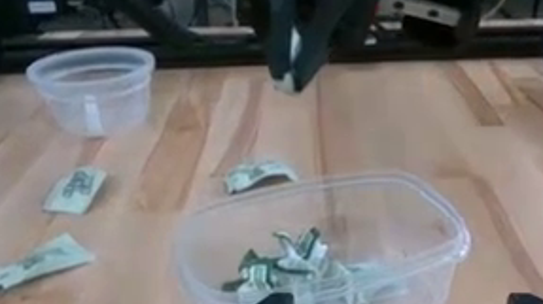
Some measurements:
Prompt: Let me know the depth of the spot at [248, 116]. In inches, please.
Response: 23.2

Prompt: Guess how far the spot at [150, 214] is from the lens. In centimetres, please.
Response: 43.5

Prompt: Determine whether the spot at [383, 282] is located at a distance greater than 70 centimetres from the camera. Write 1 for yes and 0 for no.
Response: 0

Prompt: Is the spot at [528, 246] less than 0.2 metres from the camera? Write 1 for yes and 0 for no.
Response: 0

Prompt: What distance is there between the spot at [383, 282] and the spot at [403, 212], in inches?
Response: 4.5

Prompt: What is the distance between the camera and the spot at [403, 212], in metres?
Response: 0.389

